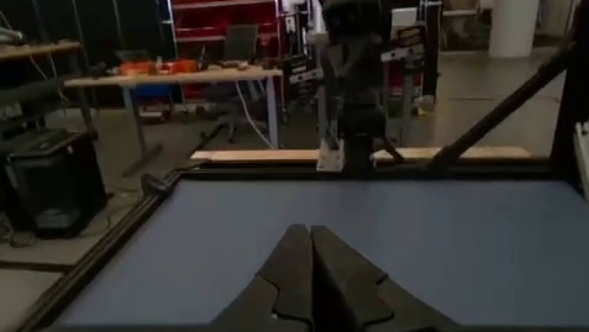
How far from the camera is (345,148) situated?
0.799m

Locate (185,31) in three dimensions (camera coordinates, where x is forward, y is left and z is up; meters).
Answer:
(4.039, 1.105, 1.362)

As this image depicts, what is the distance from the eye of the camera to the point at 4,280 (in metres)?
1.933

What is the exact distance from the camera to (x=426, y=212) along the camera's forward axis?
0.643 metres

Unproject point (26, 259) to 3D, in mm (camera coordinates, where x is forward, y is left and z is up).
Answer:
(2099, 1468, -514)

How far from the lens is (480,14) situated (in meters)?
5.564

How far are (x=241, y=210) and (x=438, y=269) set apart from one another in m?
0.333

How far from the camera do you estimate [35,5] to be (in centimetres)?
408.3

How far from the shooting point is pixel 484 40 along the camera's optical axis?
5.655 metres

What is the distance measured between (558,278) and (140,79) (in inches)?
111.04

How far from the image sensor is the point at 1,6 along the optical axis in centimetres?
417.3

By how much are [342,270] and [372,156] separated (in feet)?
2.378

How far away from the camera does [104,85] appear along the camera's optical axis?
9.349 ft

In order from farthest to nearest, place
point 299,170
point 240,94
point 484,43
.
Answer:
point 484,43
point 240,94
point 299,170

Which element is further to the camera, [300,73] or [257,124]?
[257,124]

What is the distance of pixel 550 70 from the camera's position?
0.674m

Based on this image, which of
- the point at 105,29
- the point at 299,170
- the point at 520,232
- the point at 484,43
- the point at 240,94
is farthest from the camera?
the point at 484,43

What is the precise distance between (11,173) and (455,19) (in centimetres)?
555.0

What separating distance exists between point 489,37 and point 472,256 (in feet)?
19.609

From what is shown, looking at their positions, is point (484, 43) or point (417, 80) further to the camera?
point (484, 43)

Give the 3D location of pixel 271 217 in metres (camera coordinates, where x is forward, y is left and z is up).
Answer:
(0.654, 0.039, -0.085)

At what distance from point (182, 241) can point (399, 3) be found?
397.6 cm
